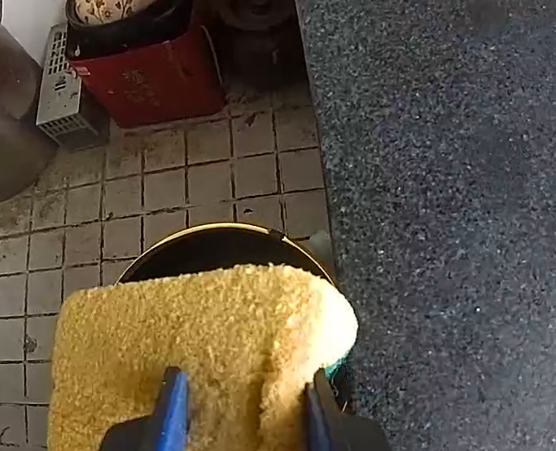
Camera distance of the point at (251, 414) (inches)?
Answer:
4.3 in.
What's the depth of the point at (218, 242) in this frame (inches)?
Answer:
18.8 in.
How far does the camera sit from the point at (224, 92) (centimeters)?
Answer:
108.2 cm.
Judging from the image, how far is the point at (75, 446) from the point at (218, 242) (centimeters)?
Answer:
35.0 cm.
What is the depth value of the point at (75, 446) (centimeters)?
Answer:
13.0 cm.
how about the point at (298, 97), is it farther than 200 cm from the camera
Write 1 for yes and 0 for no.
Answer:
0
